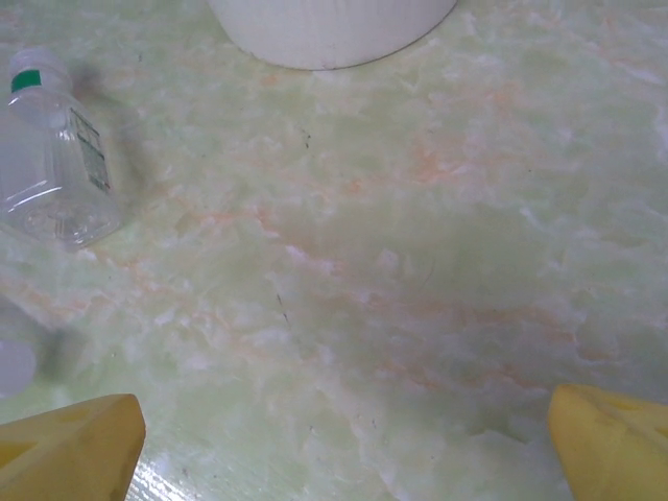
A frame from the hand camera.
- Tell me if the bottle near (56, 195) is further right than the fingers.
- No.
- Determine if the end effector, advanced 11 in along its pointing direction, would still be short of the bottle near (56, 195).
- No.
